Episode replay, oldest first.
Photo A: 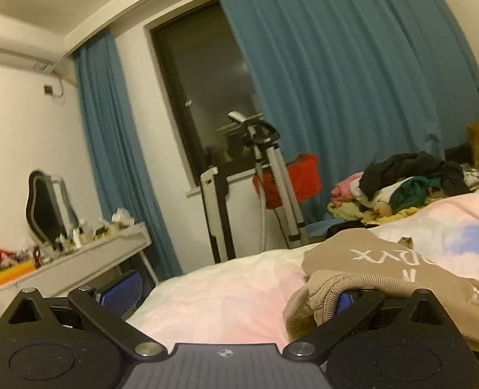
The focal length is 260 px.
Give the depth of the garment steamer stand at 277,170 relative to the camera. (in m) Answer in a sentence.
The garment steamer stand at 277,170 lies at roughly 1.1 m from the camera.
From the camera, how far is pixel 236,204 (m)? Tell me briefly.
The photo places pixel 236,204 at a depth of 1.8 m.
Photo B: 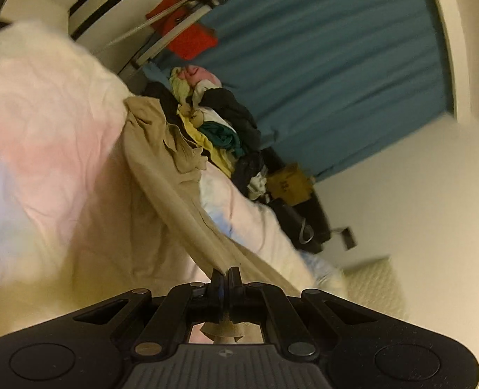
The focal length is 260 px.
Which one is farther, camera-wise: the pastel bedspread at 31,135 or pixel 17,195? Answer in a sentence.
Measured from the camera, the farther of the pastel bedspread at 31,135 and pixel 17,195 is the pastel bedspread at 31,135.
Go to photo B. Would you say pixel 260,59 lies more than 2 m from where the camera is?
no
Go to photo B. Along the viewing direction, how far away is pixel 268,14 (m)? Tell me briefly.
From the lens, pixel 268,14 is about 1.3 m away.
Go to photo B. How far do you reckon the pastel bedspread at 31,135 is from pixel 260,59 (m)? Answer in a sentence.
The distance from the pastel bedspread at 31,135 to pixel 260,59 is 1.5 m.
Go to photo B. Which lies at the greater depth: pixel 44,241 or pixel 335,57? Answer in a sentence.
From the camera's viewpoint, the farther of pixel 44,241 and pixel 335,57 is pixel 335,57.
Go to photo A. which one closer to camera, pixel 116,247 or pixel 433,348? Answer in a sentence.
Between pixel 433,348 and pixel 116,247, the nearer to the camera turns out to be pixel 433,348.
